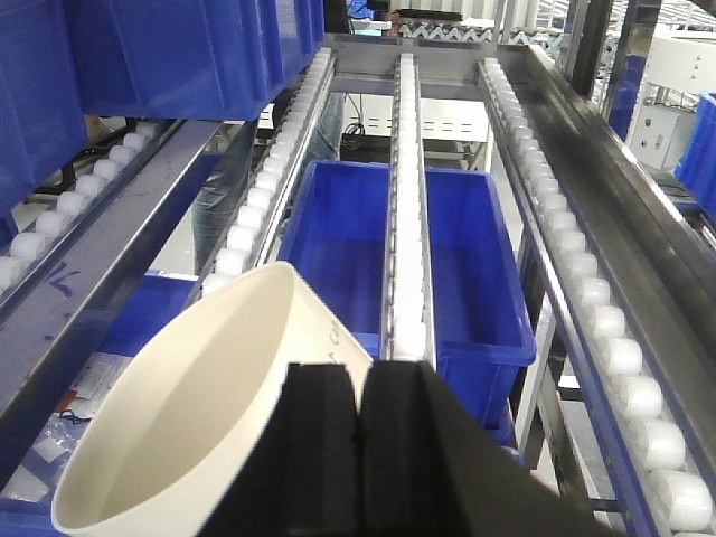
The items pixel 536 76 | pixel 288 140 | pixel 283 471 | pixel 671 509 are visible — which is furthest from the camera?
pixel 536 76

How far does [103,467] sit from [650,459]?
0.29 meters

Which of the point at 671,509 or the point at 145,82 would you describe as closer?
the point at 671,509

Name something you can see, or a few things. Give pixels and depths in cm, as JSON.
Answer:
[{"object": "white bin", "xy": [184, 415], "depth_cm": 30.7}]

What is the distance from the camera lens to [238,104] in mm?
601

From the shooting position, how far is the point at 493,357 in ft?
2.19

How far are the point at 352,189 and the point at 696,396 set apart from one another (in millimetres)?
755

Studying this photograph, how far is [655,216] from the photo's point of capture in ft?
1.63

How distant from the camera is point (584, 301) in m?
0.44

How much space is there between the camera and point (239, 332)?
1.035 ft

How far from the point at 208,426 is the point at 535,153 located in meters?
0.49

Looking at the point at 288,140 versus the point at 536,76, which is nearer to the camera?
the point at 288,140

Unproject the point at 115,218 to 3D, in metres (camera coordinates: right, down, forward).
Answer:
(-0.193, -0.024, 0.448)

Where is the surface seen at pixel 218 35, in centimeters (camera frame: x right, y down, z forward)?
(-14.0, -21.5, 56.3)

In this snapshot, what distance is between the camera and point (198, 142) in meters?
0.58

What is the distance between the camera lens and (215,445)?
0.963ft

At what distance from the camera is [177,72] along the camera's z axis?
0.59 meters

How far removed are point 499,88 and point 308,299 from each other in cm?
68.8
